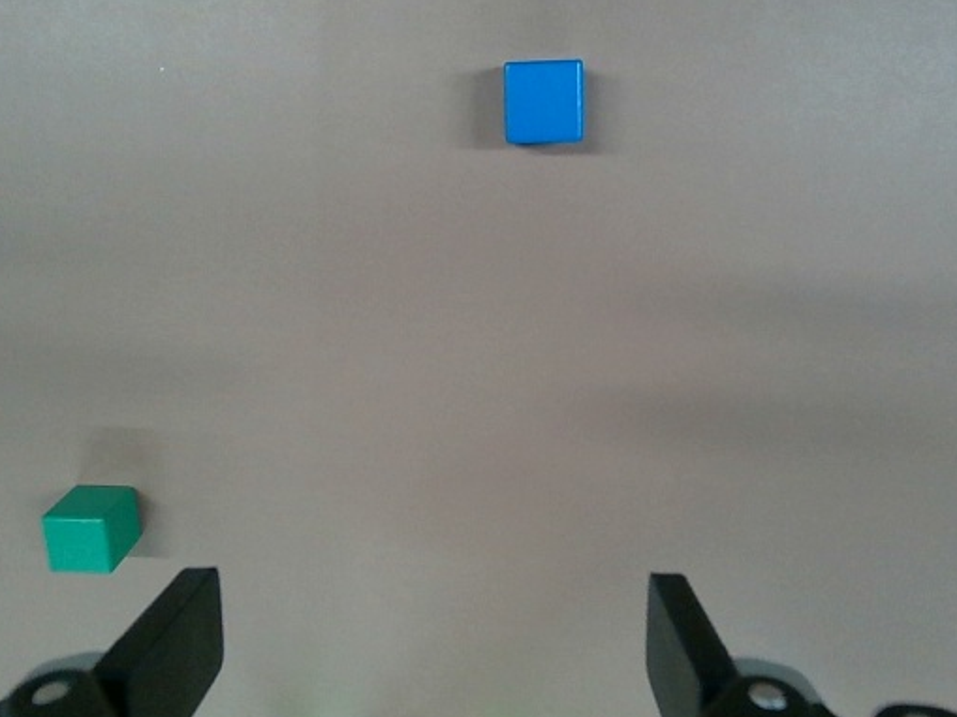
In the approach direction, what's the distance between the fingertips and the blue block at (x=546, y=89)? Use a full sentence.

The remaining forward travel before the fingers are even with the blue block at (x=546, y=89) is 0.31 metres.

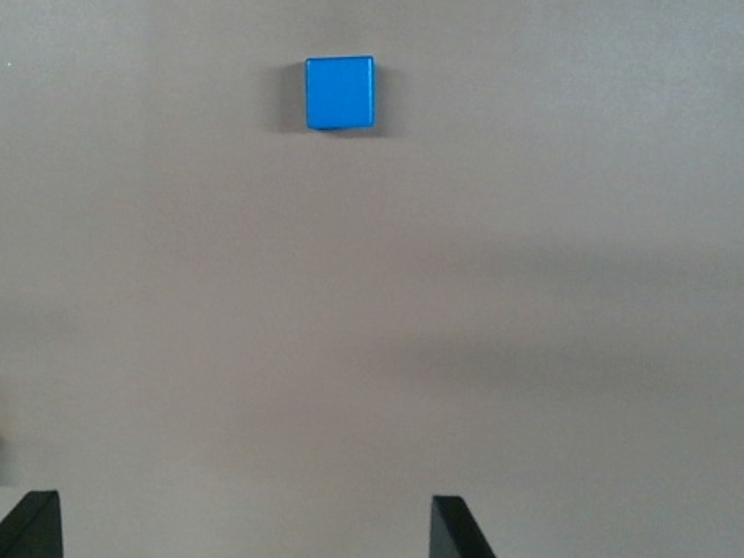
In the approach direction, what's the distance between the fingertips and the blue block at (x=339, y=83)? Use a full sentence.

The remaining forward travel before the fingers are even with the blue block at (x=339, y=83) is 0.31 metres.

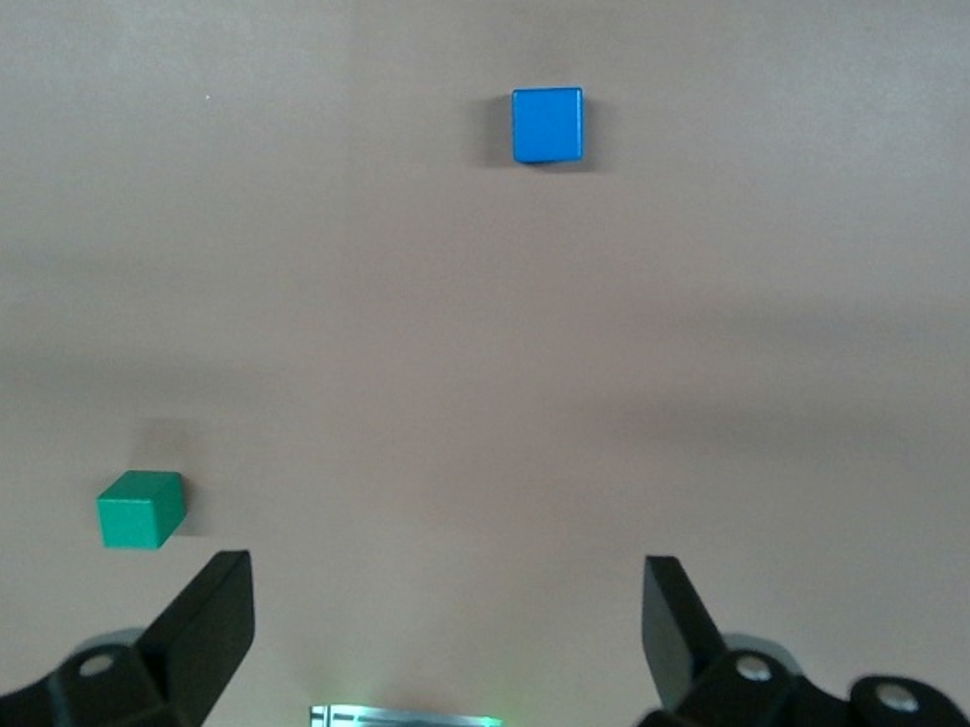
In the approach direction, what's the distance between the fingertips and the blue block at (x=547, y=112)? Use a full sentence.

The remaining forward travel before the fingers are even with the blue block at (x=547, y=112) is 0.32 metres.

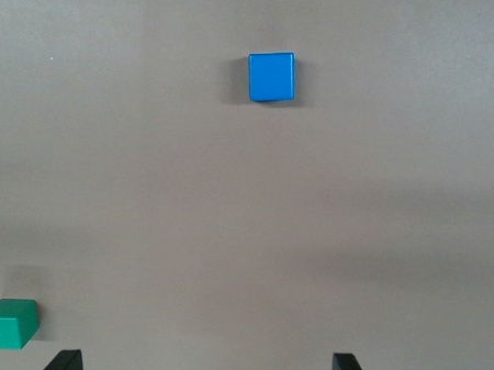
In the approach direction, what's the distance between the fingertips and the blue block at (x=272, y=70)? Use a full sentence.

The remaining forward travel before the fingers are even with the blue block at (x=272, y=70) is 0.32 metres.

